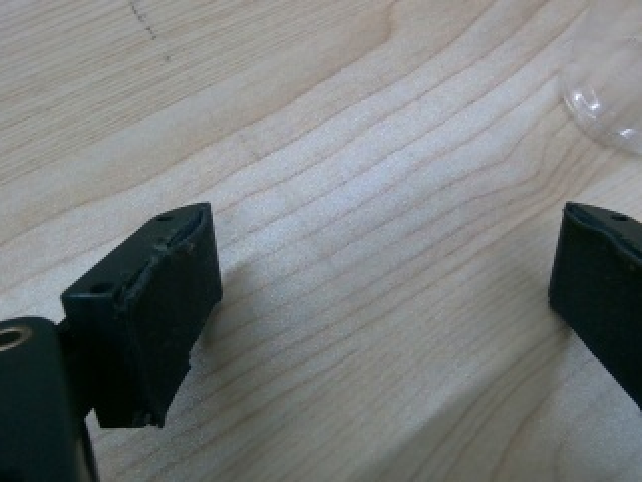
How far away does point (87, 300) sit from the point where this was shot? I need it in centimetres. 6.3 centimeters
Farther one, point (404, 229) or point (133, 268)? point (404, 229)
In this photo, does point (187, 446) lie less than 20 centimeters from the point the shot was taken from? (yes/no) yes
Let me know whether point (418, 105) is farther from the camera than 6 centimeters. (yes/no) yes
